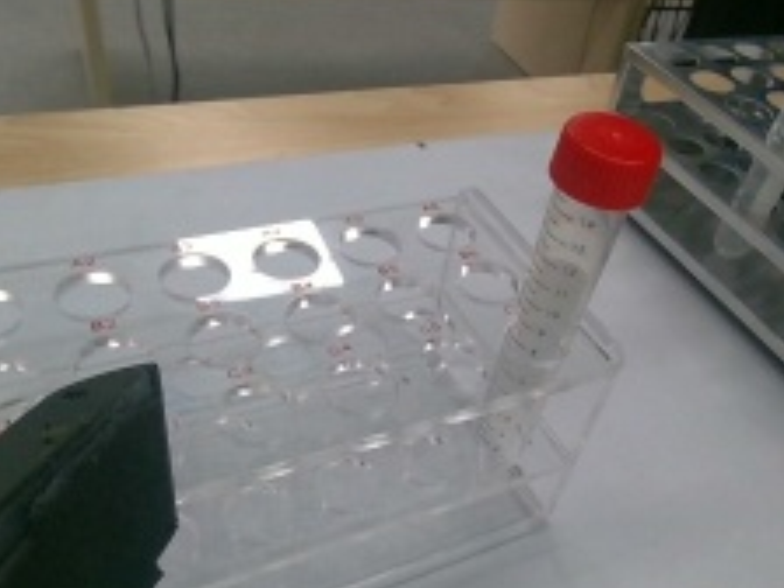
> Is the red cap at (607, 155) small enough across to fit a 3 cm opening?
yes
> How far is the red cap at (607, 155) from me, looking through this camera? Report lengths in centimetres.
approx. 14.6 cm
